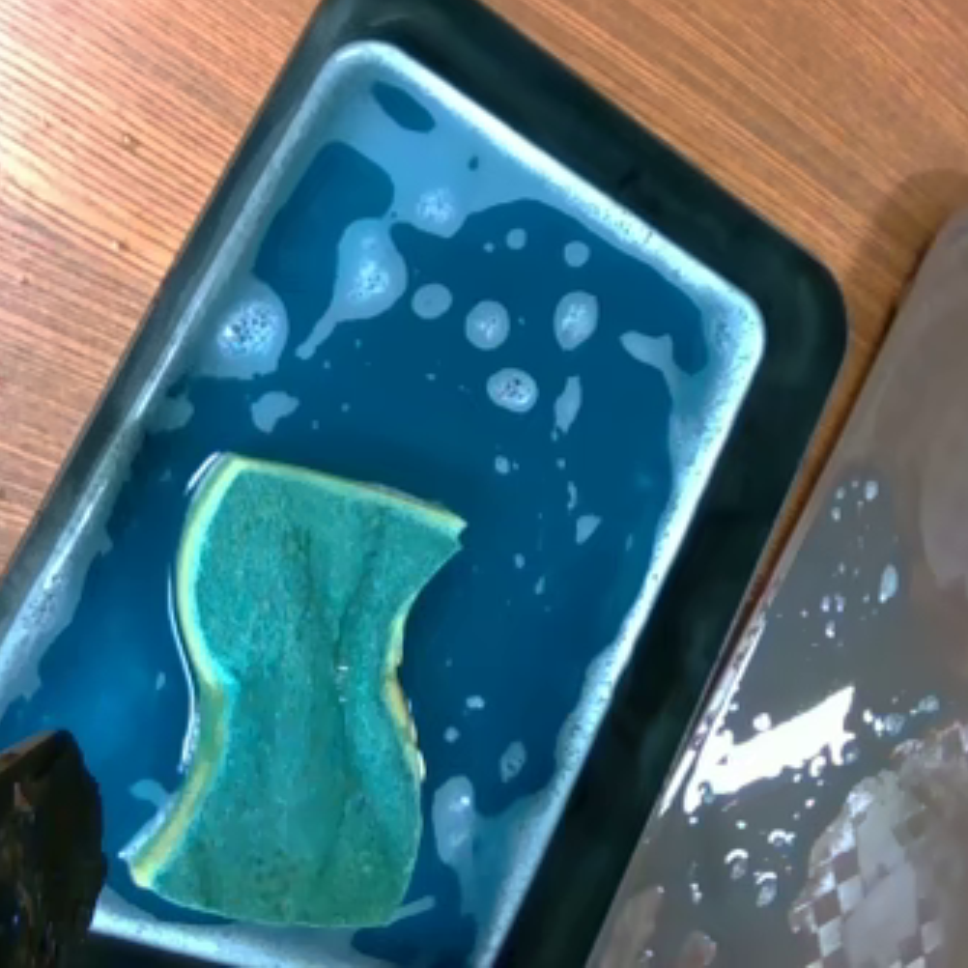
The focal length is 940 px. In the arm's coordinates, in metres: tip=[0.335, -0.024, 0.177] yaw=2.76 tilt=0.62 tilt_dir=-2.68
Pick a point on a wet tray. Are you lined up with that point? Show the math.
Wet tray: at (485, 320)
Spot straight below the gripper: (295, 572)
Offset right in the image ≈ 0.061 m
Offset up in the image ≈ 0.070 m
Image right, in the arm's axes = (cos(yaw), sin(yaw)) = (cos(2.76), sin(2.76)) = (-0.928, 0.372)
Image up, in the arm's axes = (-sin(yaw), cos(yaw)) = (-0.372, -0.928)
Move = offset right × image right + offset up × image up = 0.061 × (-0.928, 0.372) + 0.070 × (-0.372, -0.928) = (-0.083, -0.042) m
Target = tip + move = (0.335, -0.024) + (-0.083, -0.042) = (0.252, -0.066) m
Length of the move = √((-0.083)² + (-0.042)²) = 0.093 m
Lined up (within 0.02 m)? 0.093 ≥ 0.02, so no
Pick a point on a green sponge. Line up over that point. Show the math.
Green sponge: at (279, 847)
Spot straight below the gripper: (295, 572)
Offset right in the image ≈ -0.003 m
Offset up in the image ≈ -0.072 m
Image right, in the arm's axes = (cos(yaw), sin(yaw)) = (cos(2.76), sin(2.76)) = (-0.928, 0.372)
Image up, in the arm's axes = (-sin(yaw), cos(yaw)) = (-0.372, -0.928)
Move = offset right × image right + offset up × image up = -0.003 × (-0.928, 0.372) + (-0.072) × (-0.372, -0.928) = (0.030, 0.066) m
Target = tip + move = (0.335, -0.024) + (0.030, 0.066) = (0.365, 0.042) m
Length of the move = √(0.030² + 0.066²) = 0.072 m
Lined up before moving (within 0.02 m)? 0.072 ≥ 0.02, so no
